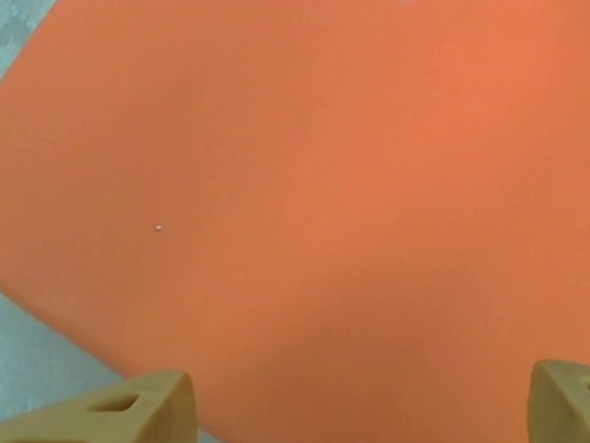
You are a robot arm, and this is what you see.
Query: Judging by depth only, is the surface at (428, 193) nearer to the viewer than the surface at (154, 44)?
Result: yes
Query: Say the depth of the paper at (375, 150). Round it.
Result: around 6 inches
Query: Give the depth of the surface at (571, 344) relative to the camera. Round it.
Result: around 5 inches
